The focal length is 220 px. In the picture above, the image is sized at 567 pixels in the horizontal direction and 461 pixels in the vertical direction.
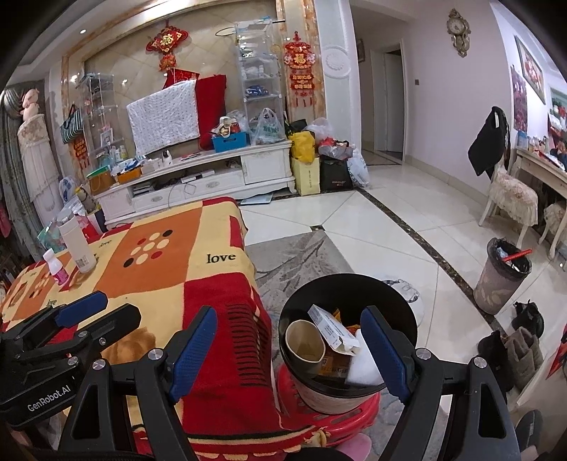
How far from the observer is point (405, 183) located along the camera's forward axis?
206.7 cm

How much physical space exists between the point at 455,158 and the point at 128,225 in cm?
299.9

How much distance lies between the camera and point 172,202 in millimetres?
1732

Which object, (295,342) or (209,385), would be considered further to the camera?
(295,342)

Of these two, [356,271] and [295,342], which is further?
[356,271]

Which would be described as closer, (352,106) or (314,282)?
(314,282)

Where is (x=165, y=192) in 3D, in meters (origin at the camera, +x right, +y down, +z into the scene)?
(-1.049, -0.527, 1.658)

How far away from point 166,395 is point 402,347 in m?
0.091

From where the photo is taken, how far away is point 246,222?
1.576 metres

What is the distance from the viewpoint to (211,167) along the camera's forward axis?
72.29 inches

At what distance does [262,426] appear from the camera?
164mm

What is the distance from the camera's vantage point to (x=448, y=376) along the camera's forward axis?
56mm

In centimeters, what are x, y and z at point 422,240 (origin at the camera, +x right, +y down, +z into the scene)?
(88.0, -7.3, 121.0)

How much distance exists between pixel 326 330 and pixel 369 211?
4.738 feet

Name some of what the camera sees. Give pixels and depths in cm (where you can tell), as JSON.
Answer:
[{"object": "black-lined bin", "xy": [349, 301], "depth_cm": 37.8}, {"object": "red plastic stool", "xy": [352, 422], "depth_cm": 34.6}, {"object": "pink label", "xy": [57, 268]}, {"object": "tall white flask", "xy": [76, 245]}, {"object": "white carton", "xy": [333, 332], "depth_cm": 29.1}, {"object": "crushed paper cup", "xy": [305, 346], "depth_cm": 33.5}]

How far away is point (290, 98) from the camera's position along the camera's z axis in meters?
1.667

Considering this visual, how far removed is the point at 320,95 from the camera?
5.528 ft

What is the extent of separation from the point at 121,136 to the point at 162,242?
2.127 m
